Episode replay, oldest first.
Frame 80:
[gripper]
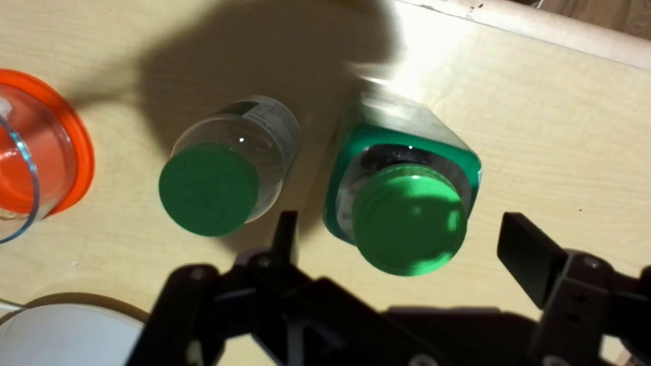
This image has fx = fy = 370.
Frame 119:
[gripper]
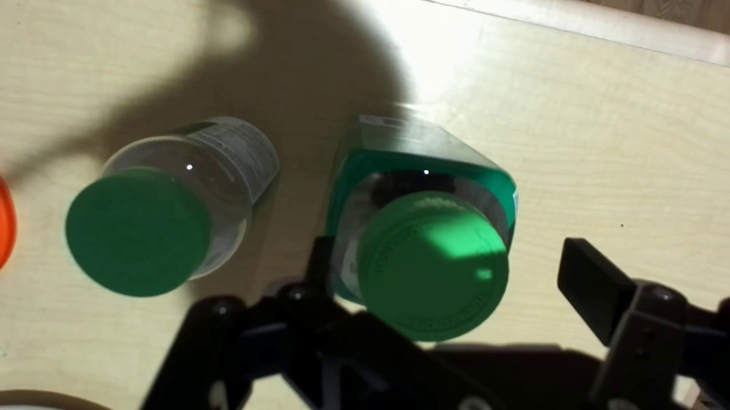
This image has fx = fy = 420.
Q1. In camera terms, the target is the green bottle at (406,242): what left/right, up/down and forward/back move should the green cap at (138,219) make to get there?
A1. right by 11.3 cm / down by 0.7 cm / back by 3.9 cm

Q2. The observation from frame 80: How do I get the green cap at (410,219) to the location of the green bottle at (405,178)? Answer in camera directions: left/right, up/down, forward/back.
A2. left by 0.2 cm / up by 1.9 cm / back by 0.1 cm

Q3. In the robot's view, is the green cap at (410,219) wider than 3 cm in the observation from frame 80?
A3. yes

